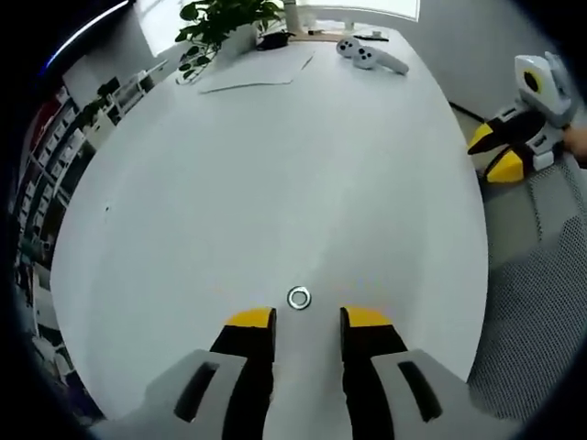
Is the small round metal washer small enough across to fit a 3.1 centimetres opening? Return a boolean. true
